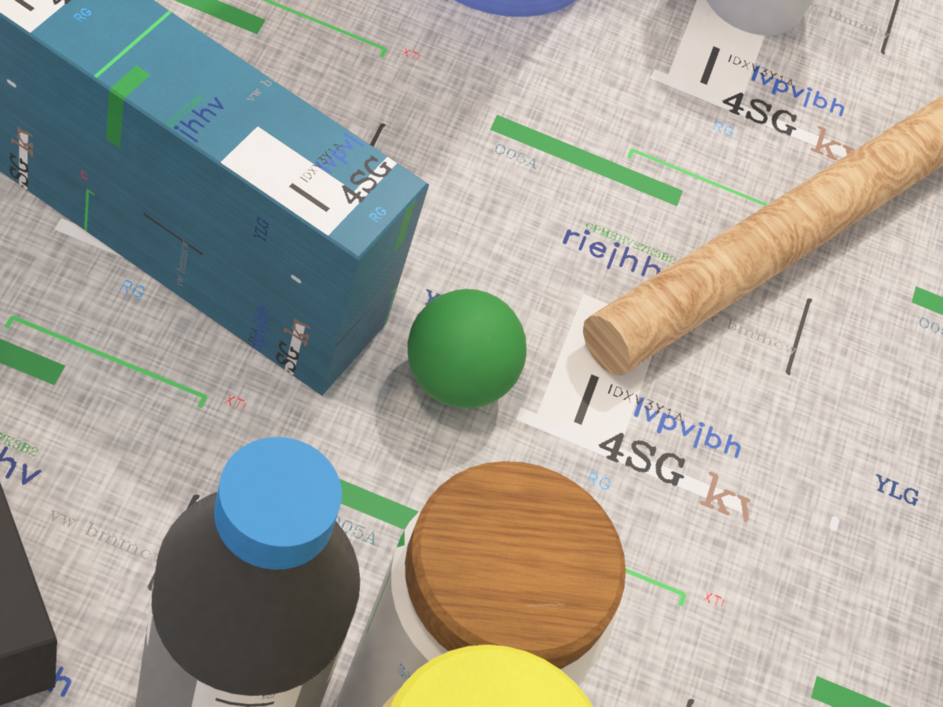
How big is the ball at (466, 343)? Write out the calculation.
Physical size ≈ 4.1 cm
Endpoints: (466, 289), (466, 408)
Size in the image = 408 − 289 = 119 px
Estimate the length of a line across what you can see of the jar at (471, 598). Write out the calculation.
Physical size ≈ 6.2 cm
Endpoints: (389, 566), (602, 649)
Size in the image = √((602 − 389)² + (649 − 566)²) = 229 px
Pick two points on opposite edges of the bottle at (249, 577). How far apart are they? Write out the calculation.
Physical size ≈ 5.4 cm
Endpoints: (156, 564), (359, 593)
Size in the image = √((359 − 156)² + (593 − 564)²) = 205 px
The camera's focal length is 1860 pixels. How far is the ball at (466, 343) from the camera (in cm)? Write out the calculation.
Depth = focal length × physical size / size in the image = 1860 × 4.1 / 119 = 64.1 cm
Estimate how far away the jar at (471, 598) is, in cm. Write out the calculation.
Depth = focal length × physical size / size in the image = 1860 × 6.2 / 229 = 50.4 cm
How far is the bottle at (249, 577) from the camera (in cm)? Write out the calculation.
Depth = focal length × physical size / size in the image = 1860 × 5.4 / 205 = 49.0 cm
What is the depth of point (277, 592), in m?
0.466
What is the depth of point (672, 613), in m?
0.643
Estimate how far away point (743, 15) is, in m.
0.789
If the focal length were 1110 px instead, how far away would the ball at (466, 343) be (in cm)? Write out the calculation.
Depth = focal length × physical size / size in the image = 1110 × 4.1 / 119 = 38.2 cm
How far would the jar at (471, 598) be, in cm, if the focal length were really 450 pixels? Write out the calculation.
Depth = focal length × physical size / size in the image = 450 × 6.2 / 229 = 12.2 cm
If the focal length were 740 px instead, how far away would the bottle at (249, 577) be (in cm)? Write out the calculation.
Depth = focal length × physical size / size in the image = 740 × 5.4 / 205 = 19.5 cm
